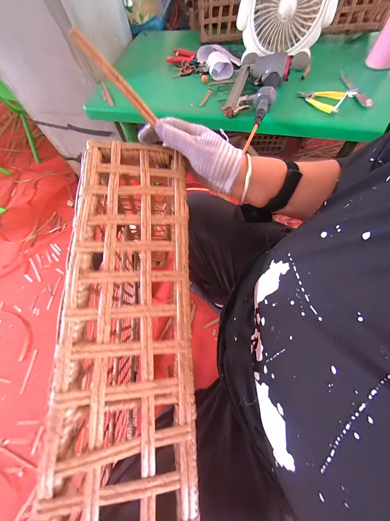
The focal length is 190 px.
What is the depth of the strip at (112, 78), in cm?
21.0
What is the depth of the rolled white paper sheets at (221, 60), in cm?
64.0
